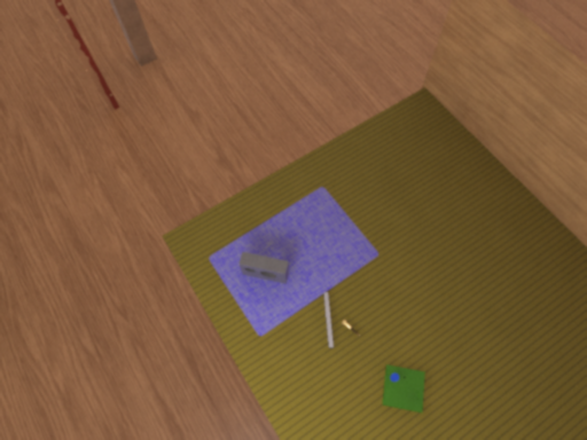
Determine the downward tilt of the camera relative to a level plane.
65°

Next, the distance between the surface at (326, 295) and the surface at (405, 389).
0.29 m

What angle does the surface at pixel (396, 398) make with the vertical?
90°

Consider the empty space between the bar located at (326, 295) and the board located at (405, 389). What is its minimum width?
0.13 m

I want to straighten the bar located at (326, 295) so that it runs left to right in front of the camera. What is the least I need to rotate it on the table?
86°

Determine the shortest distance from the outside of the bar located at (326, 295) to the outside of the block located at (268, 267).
0.10 m

